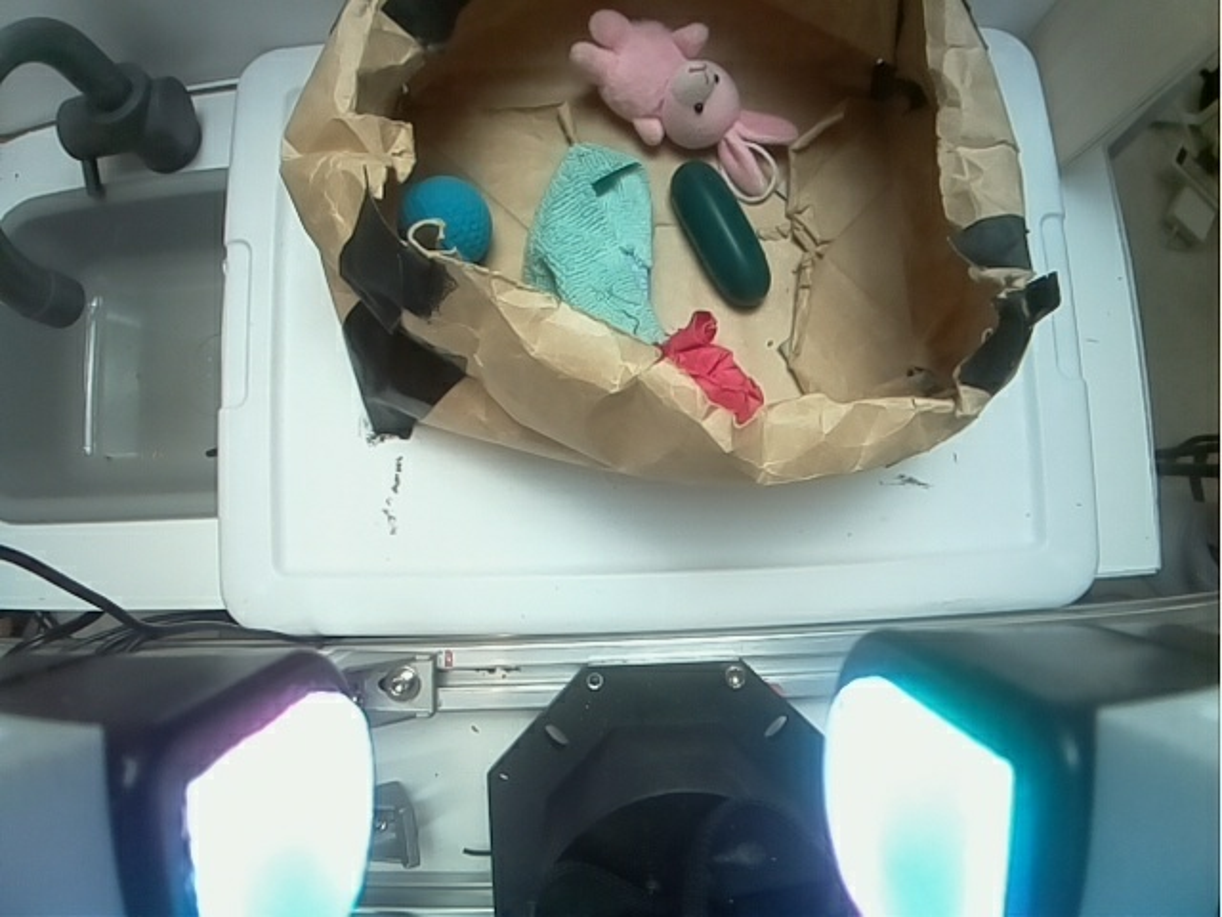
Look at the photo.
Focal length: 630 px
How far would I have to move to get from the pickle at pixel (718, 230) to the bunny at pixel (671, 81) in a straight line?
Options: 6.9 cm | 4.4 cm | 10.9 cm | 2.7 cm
6.9 cm
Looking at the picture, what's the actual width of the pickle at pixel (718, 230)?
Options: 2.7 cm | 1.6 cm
2.7 cm
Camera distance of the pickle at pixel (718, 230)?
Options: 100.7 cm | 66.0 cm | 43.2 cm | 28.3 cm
28.3 cm
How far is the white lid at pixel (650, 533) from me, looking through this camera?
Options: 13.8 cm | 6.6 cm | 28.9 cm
28.9 cm
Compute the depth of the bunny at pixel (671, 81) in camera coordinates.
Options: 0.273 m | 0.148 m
0.273 m
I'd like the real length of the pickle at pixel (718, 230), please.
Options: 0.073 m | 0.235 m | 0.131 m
0.073 m
